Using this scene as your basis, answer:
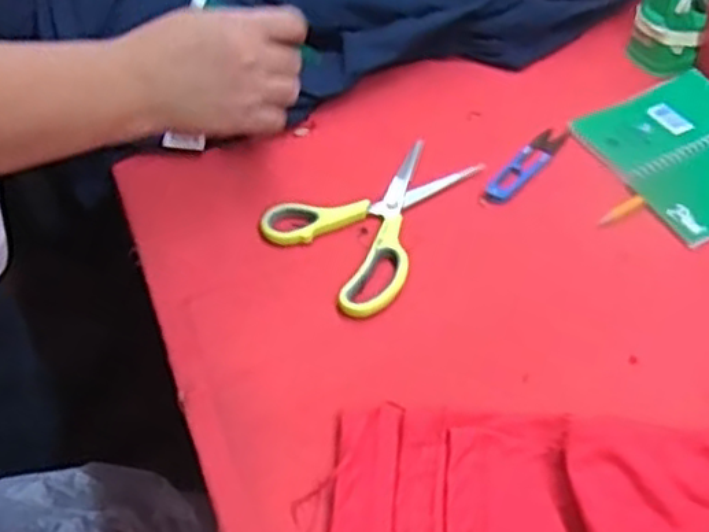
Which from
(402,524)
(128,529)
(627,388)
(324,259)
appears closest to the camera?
(402,524)

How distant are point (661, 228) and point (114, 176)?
1.396 ft

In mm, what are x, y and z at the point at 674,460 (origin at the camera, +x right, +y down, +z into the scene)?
(184, 112, 503)

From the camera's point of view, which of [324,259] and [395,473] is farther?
[324,259]

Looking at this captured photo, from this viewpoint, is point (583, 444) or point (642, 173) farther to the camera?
point (642, 173)

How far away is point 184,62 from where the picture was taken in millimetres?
587

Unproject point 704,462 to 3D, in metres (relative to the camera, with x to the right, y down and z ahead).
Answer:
(0.200, 0.113, 0.500)

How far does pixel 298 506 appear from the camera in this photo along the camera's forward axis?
1.677 feet

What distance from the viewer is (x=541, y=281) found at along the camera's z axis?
0.610m

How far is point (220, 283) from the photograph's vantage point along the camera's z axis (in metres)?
0.632

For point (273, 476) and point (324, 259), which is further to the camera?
point (324, 259)

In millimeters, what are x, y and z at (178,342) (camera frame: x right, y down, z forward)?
(-117, 51, 598)

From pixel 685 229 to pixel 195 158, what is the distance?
1.261 ft

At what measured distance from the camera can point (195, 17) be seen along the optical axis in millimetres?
589

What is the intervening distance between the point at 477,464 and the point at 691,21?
451mm

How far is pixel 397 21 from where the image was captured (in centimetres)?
78.4

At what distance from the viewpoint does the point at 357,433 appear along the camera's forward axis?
1.751ft

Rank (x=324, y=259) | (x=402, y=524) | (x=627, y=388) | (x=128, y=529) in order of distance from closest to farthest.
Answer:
(x=402, y=524) < (x=627, y=388) < (x=324, y=259) < (x=128, y=529)

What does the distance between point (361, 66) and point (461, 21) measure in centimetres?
10.0

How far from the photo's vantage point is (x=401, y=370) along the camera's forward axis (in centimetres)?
56.1

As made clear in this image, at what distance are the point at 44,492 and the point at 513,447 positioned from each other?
380 mm

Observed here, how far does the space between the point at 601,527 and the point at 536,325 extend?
154 mm

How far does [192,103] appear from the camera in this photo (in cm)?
59.4
